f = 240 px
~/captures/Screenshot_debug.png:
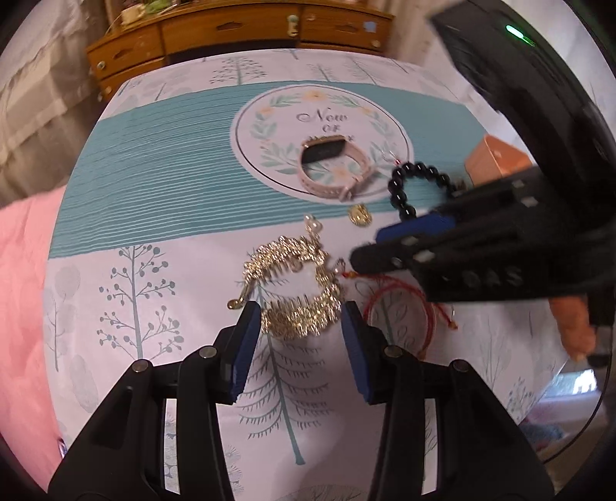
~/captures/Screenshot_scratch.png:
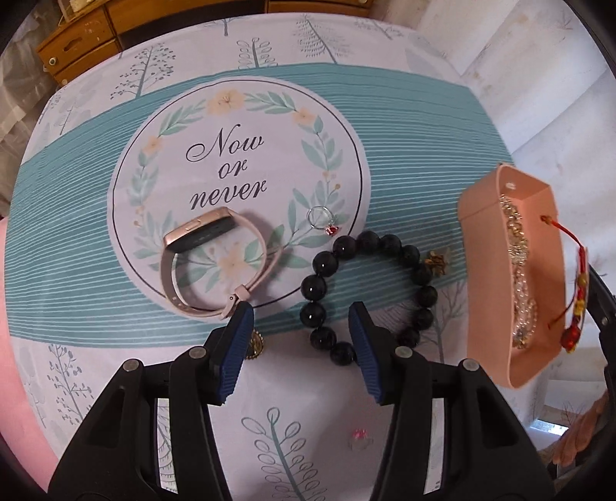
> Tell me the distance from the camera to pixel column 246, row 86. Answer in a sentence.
The camera is 17.4 cm from pixel column 246, row 86.
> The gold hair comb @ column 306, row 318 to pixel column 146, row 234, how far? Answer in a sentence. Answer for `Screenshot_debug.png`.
It's about 14.7 cm.
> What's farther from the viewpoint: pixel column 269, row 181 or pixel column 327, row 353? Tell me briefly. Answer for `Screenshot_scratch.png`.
Probably pixel column 269, row 181.
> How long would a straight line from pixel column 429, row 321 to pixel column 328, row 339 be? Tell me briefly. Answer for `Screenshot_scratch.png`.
Just about 7.0 cm.
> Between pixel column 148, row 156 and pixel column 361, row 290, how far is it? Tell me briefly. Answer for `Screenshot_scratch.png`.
Roughly 18.7 cm.
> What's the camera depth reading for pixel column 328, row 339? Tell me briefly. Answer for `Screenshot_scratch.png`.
12.5 cm from the camera.
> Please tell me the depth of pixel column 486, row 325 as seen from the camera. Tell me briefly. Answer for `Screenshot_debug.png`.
Maybe 15.9 cm.
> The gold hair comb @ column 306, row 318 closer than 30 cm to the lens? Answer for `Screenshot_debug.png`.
yep
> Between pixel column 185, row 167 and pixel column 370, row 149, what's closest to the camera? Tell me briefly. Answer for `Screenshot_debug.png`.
Pixel column 185, row 167, it seems.
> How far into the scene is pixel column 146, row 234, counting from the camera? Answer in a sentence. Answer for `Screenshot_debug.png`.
It's roughly 16.8 cm from the lens.
